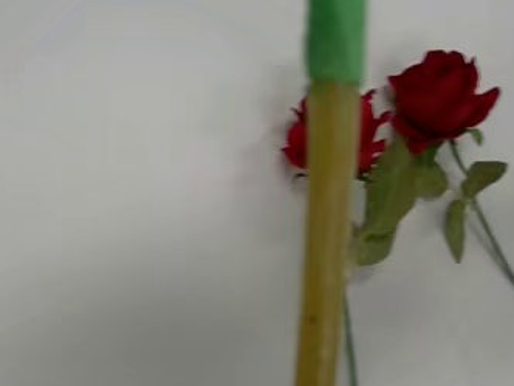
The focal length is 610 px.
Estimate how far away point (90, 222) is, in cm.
38.2
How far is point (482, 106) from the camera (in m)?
0.510
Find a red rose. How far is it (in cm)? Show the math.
Position in the image: (442, 96)
Edge pixels: (393, 127), (478, 72)
Apparent span = √((478 - 393)² + (127 - 72)²) = 101 px
True span ≈ 8.2 cm
Distance from the camera = focal length × true span / apparent span = 610 × 8.2 / 101 = 49.5 cm
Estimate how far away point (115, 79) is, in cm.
40.4
